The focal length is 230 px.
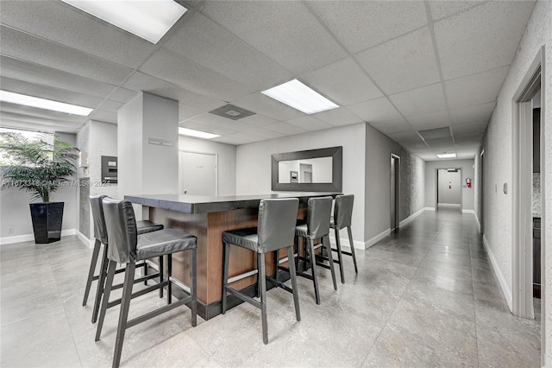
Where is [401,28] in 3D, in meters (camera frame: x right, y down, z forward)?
(0.98, -1.21, 1.78)

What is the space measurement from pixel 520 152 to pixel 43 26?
13.6 feet

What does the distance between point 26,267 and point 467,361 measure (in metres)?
5.26

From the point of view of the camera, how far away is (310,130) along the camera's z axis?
16.6 feet

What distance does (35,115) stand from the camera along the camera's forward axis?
397 centimetres

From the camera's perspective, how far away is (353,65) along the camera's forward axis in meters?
2.33

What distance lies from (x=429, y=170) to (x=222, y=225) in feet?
40.3

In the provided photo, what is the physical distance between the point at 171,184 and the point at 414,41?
3.27 meters

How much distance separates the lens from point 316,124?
183 inches

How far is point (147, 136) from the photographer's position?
10.1 ft

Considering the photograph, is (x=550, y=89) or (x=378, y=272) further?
(x=378, y=272)

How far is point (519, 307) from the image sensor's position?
6.88ft

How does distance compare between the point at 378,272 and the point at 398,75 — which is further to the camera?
the point at 378,272

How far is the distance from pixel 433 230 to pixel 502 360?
17.8 feet

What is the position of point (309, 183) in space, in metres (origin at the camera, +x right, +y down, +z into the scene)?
(0.77, -0.01, 5.30)

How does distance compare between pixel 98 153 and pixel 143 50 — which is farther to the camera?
pixel 98 153

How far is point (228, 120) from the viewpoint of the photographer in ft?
14.3

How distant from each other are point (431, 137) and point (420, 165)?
4861 mm

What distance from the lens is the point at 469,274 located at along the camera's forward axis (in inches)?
123

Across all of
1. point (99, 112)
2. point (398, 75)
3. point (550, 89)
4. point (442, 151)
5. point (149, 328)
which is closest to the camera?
point (550, 89)

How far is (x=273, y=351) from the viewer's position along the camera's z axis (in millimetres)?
1646

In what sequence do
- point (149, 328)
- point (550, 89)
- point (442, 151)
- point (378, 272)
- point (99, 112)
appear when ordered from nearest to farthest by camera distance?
point (550, 89) → point (149, 328) → point (378, 272) → point (99, 112) → point (442, 151)

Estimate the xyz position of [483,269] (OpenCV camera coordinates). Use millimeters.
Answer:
(3012, 1234, 3316)
